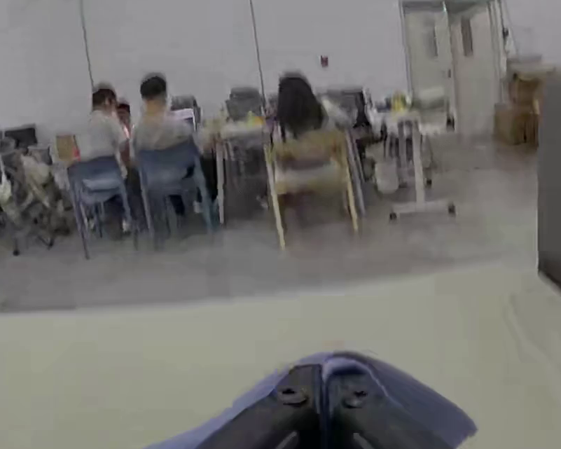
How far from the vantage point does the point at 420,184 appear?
2749 mm

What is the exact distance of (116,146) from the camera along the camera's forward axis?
9.919ft

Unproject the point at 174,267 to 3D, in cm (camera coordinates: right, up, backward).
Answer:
(-72.5, -29.3, -267.4)

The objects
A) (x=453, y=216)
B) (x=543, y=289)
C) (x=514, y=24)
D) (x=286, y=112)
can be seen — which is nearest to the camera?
(x=543, y=289)

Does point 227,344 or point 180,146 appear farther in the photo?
point 180,146

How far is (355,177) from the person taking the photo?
292.6 centimetres

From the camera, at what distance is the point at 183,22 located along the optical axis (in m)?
5.179

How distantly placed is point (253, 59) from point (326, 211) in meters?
3.065

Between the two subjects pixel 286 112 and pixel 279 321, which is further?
pixel 286 112

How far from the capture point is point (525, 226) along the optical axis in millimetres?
2295

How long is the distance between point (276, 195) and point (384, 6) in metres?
3.920

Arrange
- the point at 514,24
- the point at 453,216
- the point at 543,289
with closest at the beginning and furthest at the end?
1. the point at 543,289
2. the point at 453,216
3. the point at 514,24

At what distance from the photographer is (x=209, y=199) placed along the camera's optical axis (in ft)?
10.243

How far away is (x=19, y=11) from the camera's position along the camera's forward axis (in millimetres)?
5126

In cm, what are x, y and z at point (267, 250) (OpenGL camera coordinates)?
(-9.1, -17.5, -269.4)

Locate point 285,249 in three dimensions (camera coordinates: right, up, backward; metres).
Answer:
(0.031, -0.164, -2.666)

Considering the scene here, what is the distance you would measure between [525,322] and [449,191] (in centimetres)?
284.3

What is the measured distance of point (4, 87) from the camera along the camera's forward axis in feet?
18.204

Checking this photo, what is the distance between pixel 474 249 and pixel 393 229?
0.657 m

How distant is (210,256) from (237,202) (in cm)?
137.4

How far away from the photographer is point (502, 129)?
5.051 m

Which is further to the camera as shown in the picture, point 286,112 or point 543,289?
point 286,112

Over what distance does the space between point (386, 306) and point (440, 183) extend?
3.015 m
